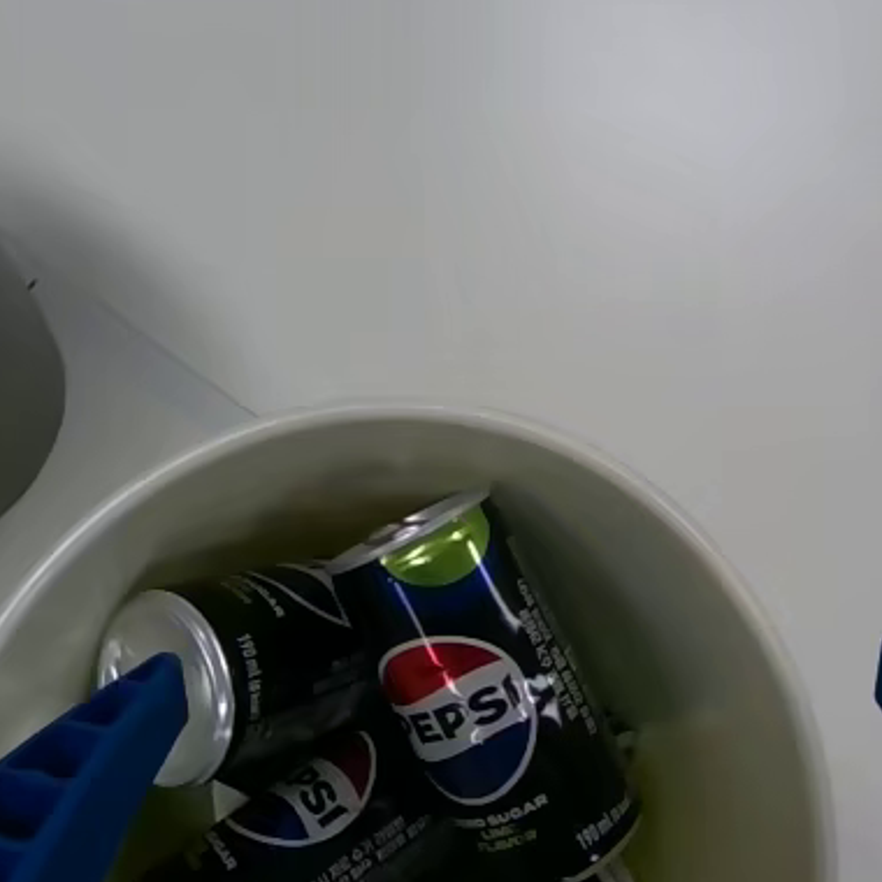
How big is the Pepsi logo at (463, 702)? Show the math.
True size ≈ 4.3 cm
Edges: (431, 641), (508, 787)
Size in pixels = √((508 - 431)² + (787 - 641)²) = 165 px
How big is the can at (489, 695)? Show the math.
True size ≈ 10.4 cm
Edges: (399, 522), (583, 874)
Size in pixels = √((583 - 399)² + (874 - 522)²) = 397 px
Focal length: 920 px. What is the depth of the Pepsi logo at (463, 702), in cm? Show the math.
Distance from the camera = focal length × true size / size in pixels = 920 × 4.3 / 165 = 24.0 cm
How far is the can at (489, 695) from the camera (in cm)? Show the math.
Distance from the camera = focal length × true size / size in pixels = 920 × 10.4 / 397 = 24.1 cm
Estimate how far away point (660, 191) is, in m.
0.524
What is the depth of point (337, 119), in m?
0.508
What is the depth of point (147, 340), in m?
0.457
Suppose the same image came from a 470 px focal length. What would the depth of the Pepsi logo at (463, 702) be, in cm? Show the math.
Distance from the camera = focal length × true size / size in pixels = 470 × 4.3 / 165 = 12.2 cm
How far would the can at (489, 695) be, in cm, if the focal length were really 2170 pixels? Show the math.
Distance from the camera = focal length × true size / size in pixels = 2170 × 10.4 / 397 = 56.8 cm
